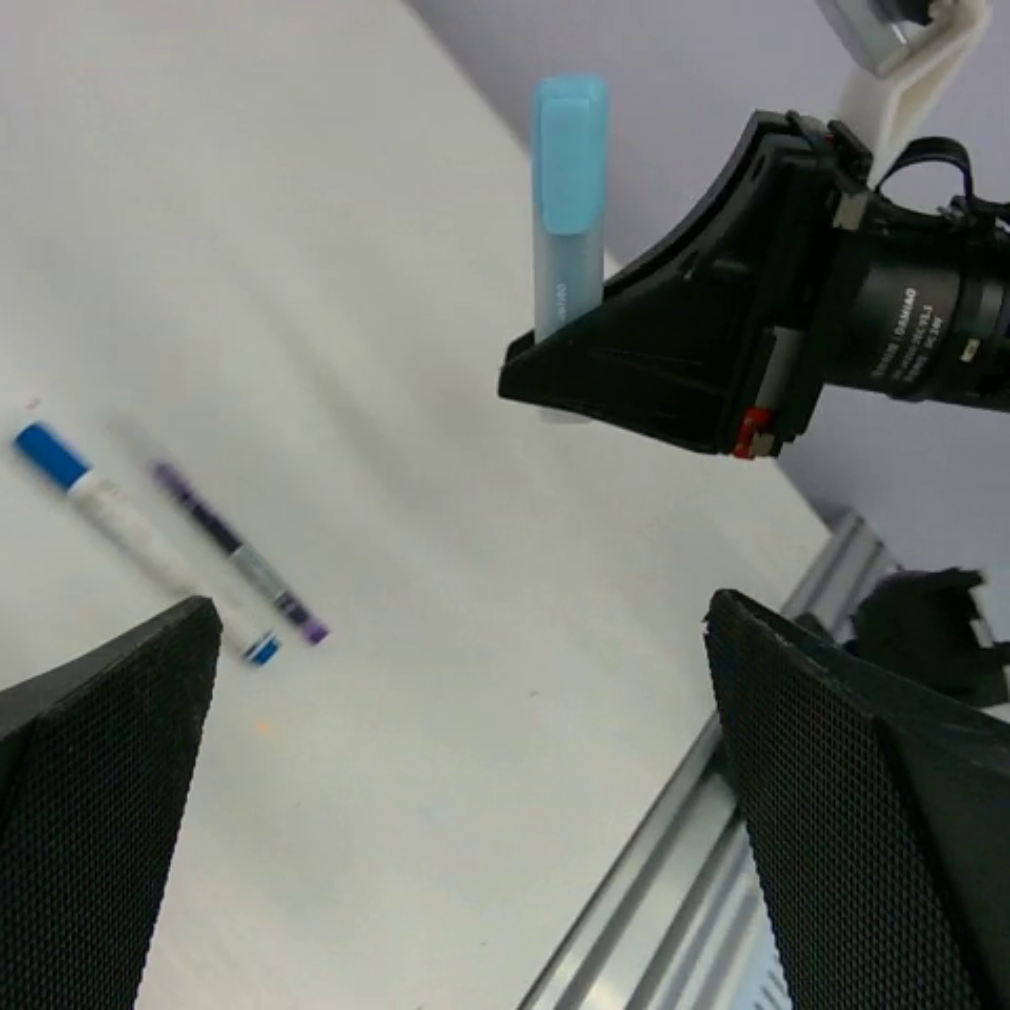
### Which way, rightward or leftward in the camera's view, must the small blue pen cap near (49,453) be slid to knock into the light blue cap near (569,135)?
Rightward

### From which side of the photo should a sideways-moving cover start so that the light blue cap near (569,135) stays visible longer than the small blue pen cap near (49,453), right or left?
Left

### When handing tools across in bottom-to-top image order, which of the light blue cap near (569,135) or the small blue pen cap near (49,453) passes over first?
The small blue pen cap

